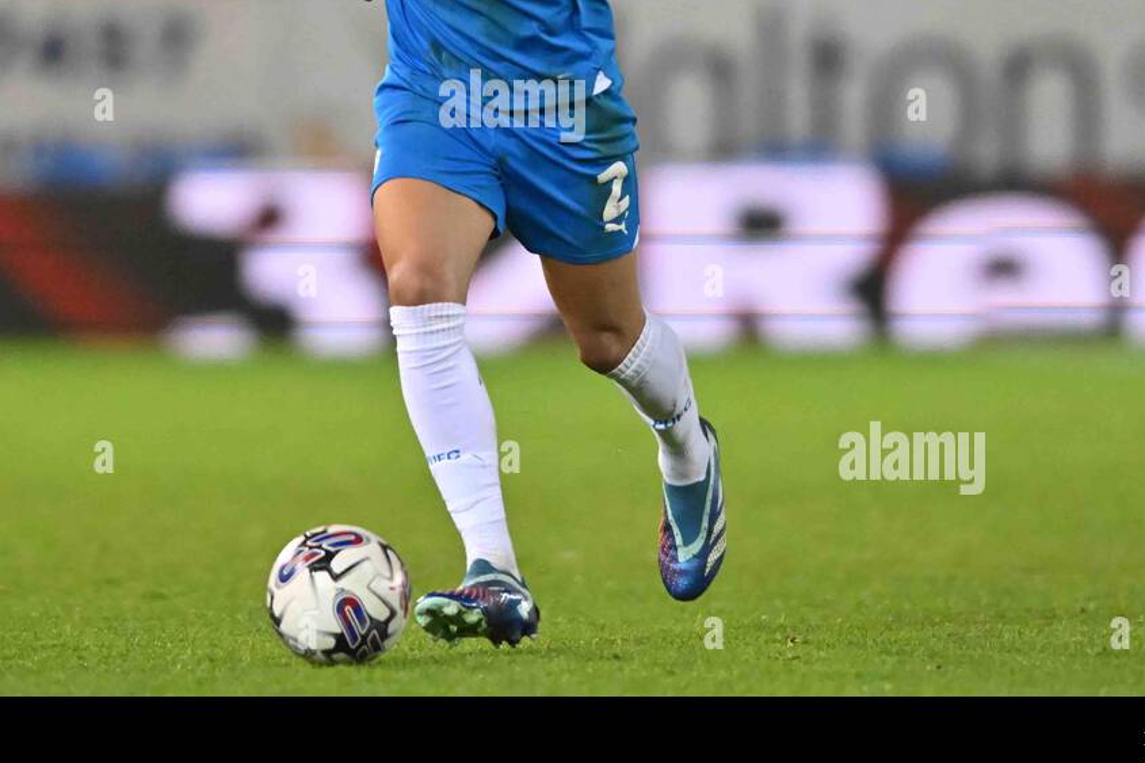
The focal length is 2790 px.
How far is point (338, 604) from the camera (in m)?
5.426
